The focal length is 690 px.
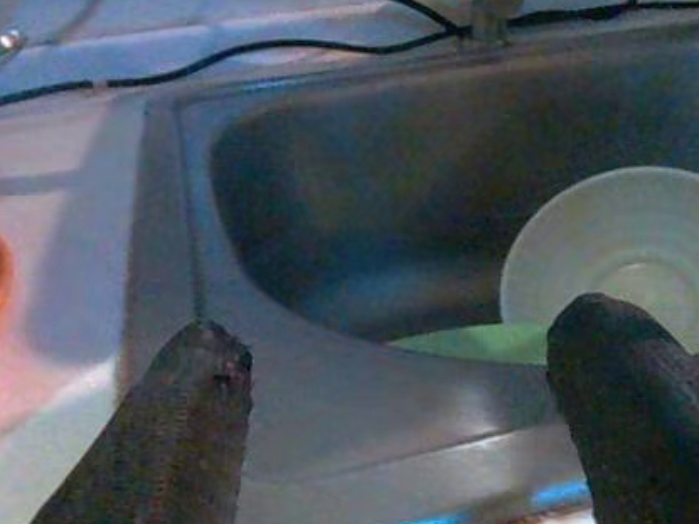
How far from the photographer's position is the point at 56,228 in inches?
11.58

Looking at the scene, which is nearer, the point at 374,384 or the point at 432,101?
the point at 374,384

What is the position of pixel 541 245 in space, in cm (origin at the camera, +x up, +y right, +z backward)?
(1.0, 13.4, -48.2)

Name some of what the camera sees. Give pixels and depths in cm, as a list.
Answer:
- white bowl [639,256]: 47.1 cm

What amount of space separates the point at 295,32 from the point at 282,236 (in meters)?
0.18

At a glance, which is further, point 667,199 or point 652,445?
point 667,199

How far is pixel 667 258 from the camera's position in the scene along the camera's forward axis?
0.46 m

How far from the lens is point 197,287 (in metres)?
0.23

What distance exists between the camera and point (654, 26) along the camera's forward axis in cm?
57.9

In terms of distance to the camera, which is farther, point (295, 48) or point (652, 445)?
point (295, 48)

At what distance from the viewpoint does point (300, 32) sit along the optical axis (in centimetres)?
55.5

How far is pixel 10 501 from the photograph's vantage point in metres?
0.15

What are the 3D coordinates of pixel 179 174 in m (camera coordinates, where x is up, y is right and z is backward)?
(0.042, -0.083, -0.339)

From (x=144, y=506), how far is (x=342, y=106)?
44.9 centimetres

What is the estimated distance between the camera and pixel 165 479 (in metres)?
0.07

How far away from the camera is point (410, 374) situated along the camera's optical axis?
0.17 metres

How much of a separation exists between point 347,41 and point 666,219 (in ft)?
0.91

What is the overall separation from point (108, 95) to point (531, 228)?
31.9 centimetres
